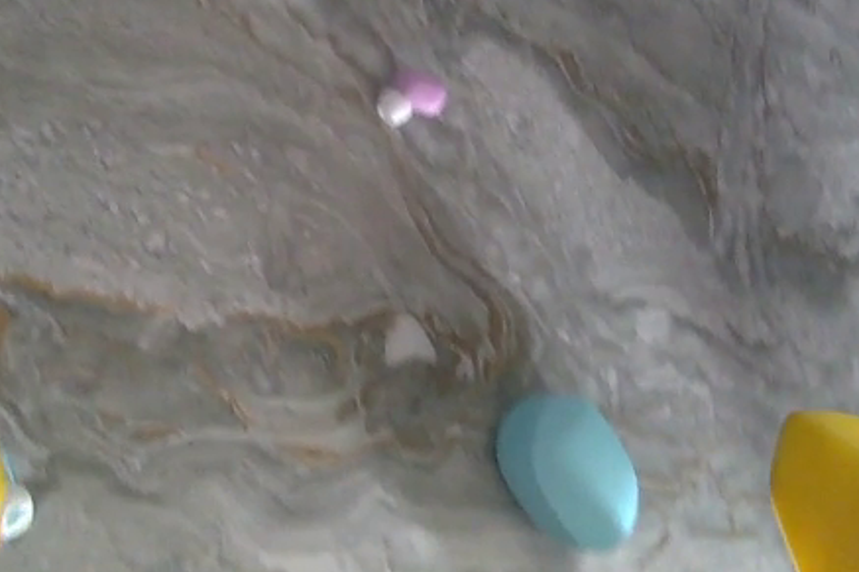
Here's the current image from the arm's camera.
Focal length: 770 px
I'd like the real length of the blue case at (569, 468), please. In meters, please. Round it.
Approximately 0.06m.

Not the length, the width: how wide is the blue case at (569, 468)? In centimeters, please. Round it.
I'd put it at 4cm.

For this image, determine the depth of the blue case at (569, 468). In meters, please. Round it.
Around 0.27m.

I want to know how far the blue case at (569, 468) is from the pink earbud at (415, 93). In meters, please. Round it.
It comes to 0.14m.

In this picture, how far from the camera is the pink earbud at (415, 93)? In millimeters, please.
Looks like 286mm.

